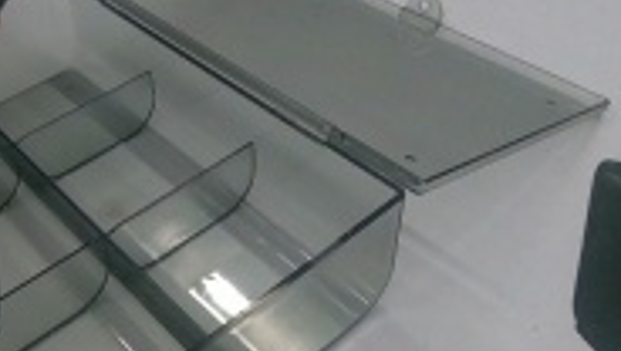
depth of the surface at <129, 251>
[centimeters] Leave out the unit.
23.7
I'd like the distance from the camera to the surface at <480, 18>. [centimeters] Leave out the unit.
34.7
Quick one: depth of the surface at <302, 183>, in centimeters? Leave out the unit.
23.2
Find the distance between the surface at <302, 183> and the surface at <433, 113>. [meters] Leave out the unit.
0.083
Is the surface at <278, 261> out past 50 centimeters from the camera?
no
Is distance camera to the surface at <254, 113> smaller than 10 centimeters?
no
